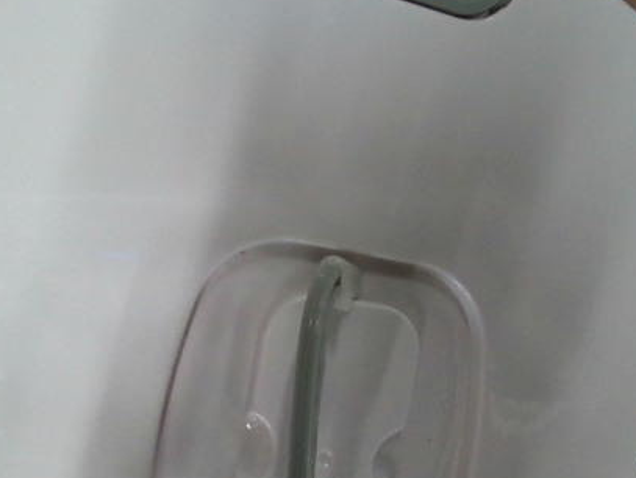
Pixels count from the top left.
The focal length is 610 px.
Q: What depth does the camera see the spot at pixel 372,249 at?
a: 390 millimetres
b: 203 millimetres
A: b
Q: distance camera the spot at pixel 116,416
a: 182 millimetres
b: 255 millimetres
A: a
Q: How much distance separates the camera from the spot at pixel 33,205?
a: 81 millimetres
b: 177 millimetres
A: b
